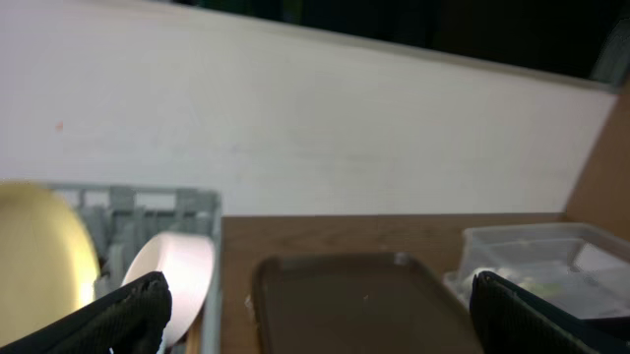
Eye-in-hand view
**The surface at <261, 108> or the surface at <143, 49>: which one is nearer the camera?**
The surface at <143, 49>.

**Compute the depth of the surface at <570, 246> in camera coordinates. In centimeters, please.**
Roughly 62.2 cm.

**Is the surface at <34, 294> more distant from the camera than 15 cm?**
Yes.

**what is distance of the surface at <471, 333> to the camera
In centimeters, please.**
Roughly 44.1 cm.

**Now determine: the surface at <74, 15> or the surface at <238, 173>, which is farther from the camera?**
The surface at <238, 173>.

